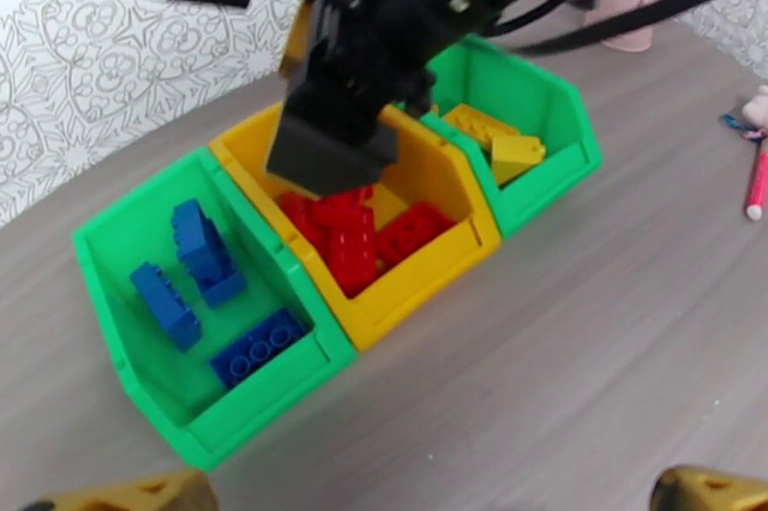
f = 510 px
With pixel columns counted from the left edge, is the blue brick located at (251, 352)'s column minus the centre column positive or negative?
negative
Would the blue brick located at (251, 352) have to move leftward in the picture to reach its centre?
no
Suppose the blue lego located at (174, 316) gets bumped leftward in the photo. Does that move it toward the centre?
no
